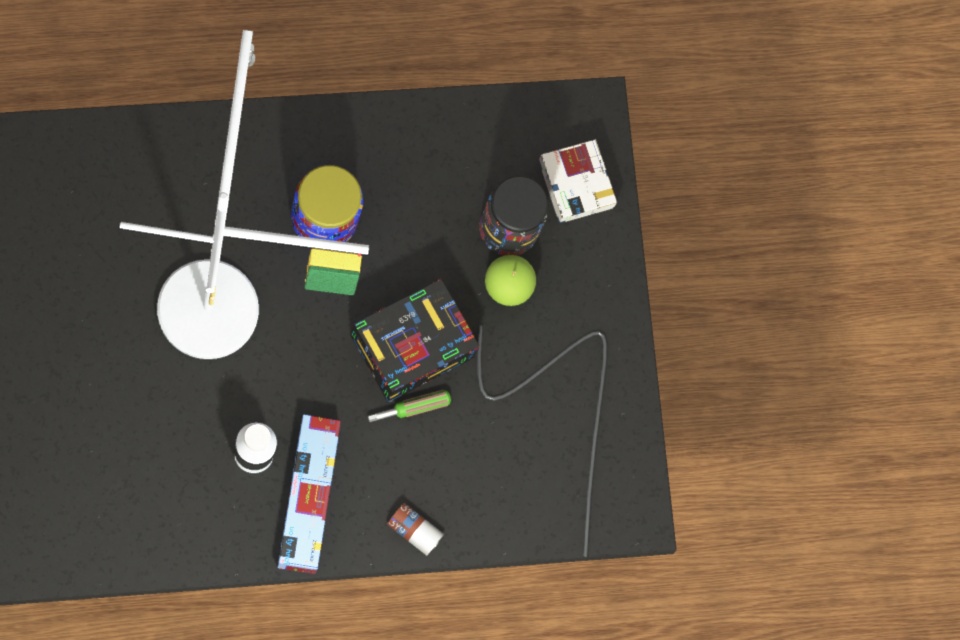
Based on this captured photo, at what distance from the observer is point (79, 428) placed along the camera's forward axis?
13.521 feet

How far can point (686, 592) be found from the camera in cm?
477.0

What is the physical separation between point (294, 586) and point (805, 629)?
0.711 meters

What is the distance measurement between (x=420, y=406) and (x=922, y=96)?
1.173 meters

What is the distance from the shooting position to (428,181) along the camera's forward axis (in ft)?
13.919

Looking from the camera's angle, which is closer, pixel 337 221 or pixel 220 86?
pixel 337 221

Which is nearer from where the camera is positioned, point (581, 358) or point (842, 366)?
point (581, 358)

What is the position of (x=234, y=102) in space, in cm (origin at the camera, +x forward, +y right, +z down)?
(372.9, -26.6, -23.6)

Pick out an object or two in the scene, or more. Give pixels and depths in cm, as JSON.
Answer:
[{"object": "bottle", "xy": [255, 447], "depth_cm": 404.0}, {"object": "box", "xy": [577, 181], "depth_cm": 423.5}]

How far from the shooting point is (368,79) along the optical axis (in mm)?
4897

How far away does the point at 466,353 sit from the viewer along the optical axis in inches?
162.71

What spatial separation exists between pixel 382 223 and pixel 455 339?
0.191 meters

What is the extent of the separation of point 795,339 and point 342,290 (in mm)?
1141

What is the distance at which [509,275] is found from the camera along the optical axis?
416.6cm

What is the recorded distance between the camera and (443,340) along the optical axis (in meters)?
4.131

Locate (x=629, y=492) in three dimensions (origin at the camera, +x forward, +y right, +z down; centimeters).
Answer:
(417.7, 18.1, 20.9)

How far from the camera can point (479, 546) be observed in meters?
4.141
